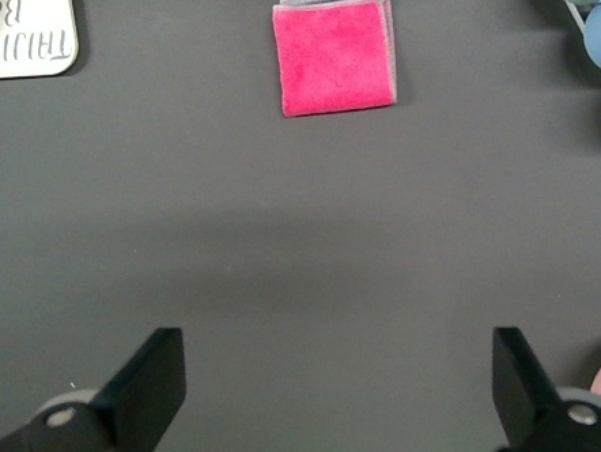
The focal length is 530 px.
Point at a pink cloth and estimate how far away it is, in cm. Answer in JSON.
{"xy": [336, 42], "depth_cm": 54.8}
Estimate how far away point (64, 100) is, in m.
0.591
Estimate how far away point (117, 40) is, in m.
0.576
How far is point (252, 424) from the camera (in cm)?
64.7
